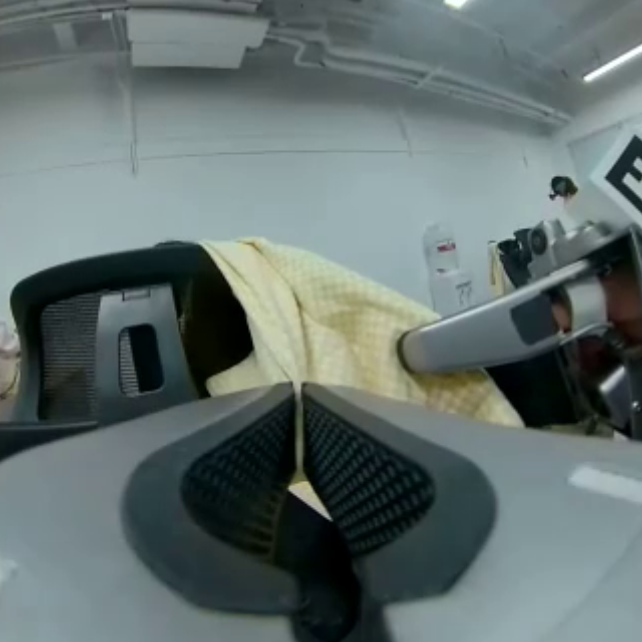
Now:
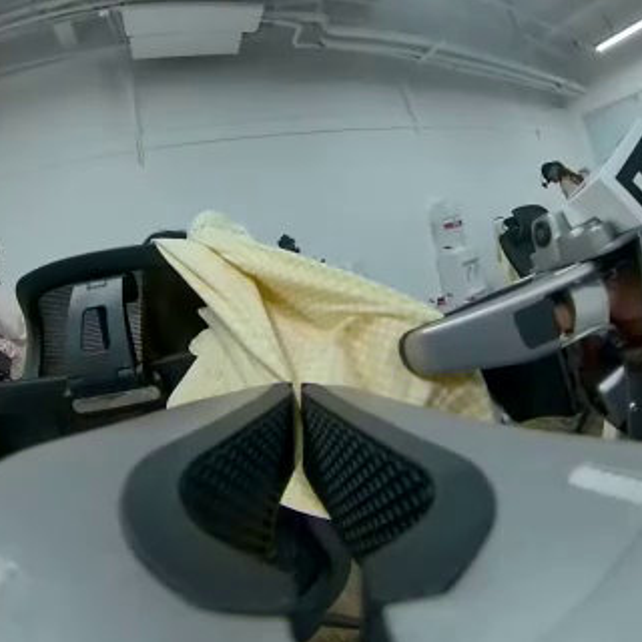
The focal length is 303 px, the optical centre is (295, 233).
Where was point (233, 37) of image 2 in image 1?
[236, 51]
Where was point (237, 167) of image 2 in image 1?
[233, 182]
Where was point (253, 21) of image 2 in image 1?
[258, 36]
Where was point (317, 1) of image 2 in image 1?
[321, 21]
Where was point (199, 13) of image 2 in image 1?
[205, 23]
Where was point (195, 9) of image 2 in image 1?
[201, 18]
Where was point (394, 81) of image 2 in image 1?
[390, 104]
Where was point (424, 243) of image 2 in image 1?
[418, 266]
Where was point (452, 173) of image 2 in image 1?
[444, 197]
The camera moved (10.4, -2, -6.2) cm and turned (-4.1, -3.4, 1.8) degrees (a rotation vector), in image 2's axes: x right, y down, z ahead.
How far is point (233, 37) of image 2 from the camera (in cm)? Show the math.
In image 1: (236, 51)
Lens distortion: too large to triangulate
Depth by eye ≈ 211.6 cm
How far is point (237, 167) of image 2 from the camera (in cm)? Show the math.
In image 1: (233, 182)
Lens distortion: small
Without the rotation = (233, 182) rotated by (4.1, 3.4, -1.8) degrees = (249, 162)
Disparity in x = 249 - 237 = 12 px
Pixels from centre = 249 - 295 = -46 px
Depth = (focal length × move right - pixels from centre × move ahead) / disparity = (303 × 10.4 - (-46) × (-6.2)) / 12 = (3151.2 - 285.2) / 12 = 2866 / 12 = 238.8 cm
